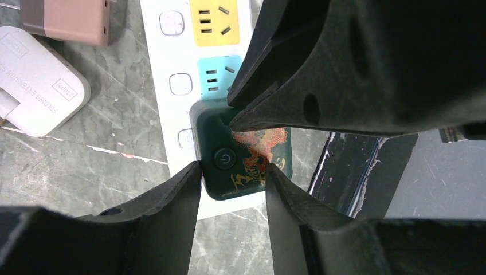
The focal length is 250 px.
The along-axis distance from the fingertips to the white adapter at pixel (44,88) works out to 5 centimetres.
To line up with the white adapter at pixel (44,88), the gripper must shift left.
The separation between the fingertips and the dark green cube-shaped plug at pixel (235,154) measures 1 centimetre.
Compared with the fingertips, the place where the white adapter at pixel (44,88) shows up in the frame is higher.
